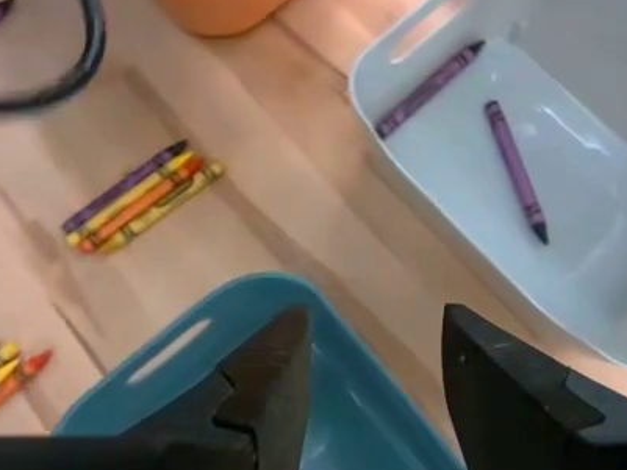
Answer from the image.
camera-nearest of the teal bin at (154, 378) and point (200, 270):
The teal bin at (154, 378)
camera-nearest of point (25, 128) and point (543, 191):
Point (543, 191)
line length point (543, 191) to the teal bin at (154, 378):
9.4 inches
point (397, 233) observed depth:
12.0 inches
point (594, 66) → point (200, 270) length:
10.1 inches
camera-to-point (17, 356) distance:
12.0 inches
